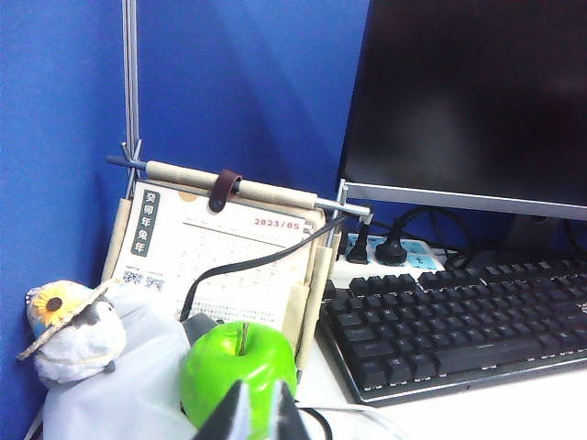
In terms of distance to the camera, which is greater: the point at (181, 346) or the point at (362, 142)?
The point at (362, 142)
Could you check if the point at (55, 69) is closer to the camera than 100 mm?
No
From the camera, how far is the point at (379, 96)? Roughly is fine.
378 mm
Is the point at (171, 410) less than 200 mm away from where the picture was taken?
No
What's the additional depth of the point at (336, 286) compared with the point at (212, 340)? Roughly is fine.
161 mm
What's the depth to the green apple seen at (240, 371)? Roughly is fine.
266 mm
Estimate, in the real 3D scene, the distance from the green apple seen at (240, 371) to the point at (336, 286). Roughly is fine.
203 mm
